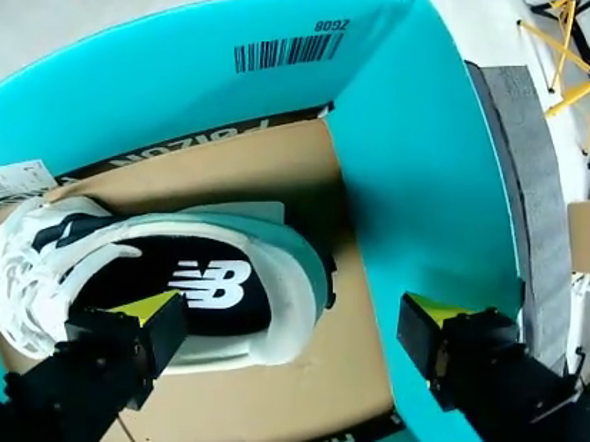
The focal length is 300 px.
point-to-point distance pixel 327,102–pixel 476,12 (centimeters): 167.5
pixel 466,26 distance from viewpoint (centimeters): 108.6
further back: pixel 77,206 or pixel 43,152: pixel 77,206
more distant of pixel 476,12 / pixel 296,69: pixel 476,12
